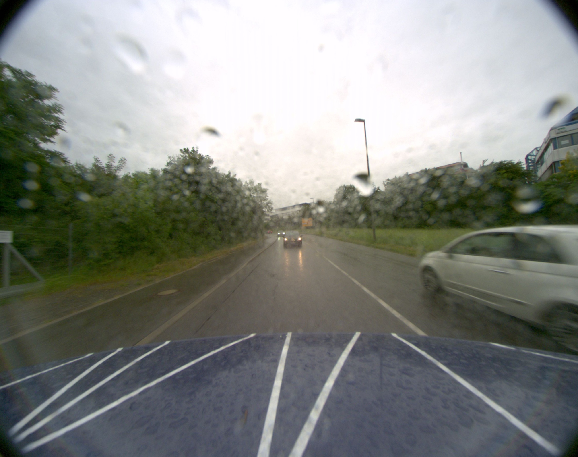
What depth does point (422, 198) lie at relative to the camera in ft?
103

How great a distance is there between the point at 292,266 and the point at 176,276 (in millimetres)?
4705

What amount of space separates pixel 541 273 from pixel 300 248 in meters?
16.0

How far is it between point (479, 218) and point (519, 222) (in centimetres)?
348

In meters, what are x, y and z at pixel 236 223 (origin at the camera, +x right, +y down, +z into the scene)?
(-5.74, -0.78, 21.63)

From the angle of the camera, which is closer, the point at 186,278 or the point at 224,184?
the point at 186,278

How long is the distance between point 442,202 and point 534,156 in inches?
1073

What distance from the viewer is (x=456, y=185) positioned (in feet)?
95.9

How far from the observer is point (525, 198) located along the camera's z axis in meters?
22.4

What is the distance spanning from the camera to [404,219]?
3411 centimetres

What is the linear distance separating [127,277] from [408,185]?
3720 cm

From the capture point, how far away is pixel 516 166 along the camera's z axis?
2510cm

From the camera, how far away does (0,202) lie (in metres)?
8.51

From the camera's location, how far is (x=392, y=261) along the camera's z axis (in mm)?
9691

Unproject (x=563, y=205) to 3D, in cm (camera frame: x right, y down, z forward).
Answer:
(2505, -228, 1857)

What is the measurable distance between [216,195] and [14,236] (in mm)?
11004

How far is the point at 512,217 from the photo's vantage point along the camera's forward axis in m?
23.6

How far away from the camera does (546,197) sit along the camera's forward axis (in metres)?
19.5

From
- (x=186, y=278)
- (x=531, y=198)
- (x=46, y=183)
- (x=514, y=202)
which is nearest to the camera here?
(x=186, y=278)

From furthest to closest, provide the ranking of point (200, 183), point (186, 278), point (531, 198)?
point (531, 198) → point (200, 183) → point (186, 278)

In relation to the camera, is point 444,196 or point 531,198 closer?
point 531,198

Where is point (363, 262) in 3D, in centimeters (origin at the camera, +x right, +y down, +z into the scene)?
(354, 151, 976)

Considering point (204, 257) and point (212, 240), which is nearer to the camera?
point (204, 257)
